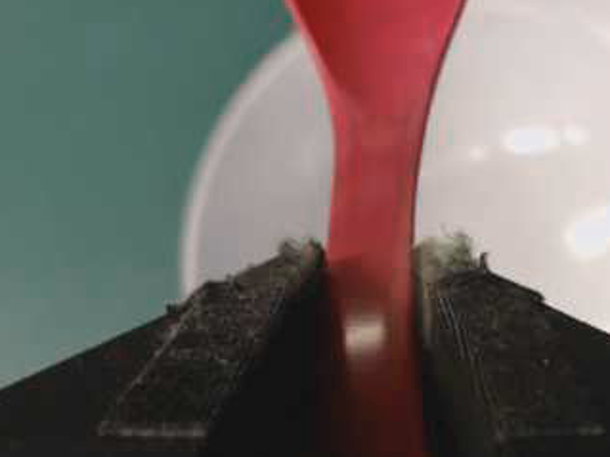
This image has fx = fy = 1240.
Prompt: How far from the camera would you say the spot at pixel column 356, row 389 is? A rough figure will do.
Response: 0.16 meters.

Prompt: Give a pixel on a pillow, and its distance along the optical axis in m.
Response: I can't see the pillow here.

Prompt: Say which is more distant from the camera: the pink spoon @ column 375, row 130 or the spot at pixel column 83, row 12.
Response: The spot at pixel column 83, row 12.

